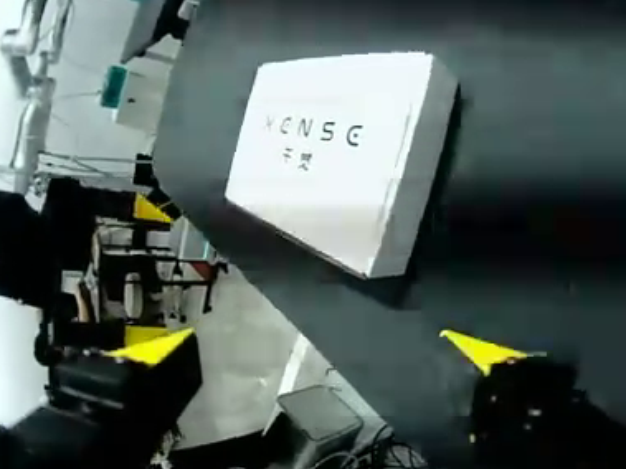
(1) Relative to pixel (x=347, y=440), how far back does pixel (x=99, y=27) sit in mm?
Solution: 1096 millimeters
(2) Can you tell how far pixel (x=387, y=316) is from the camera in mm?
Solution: 244 millimeters
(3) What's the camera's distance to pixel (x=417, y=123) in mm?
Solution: 190 millimeters
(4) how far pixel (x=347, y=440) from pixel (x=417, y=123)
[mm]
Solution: 1104 millimeters
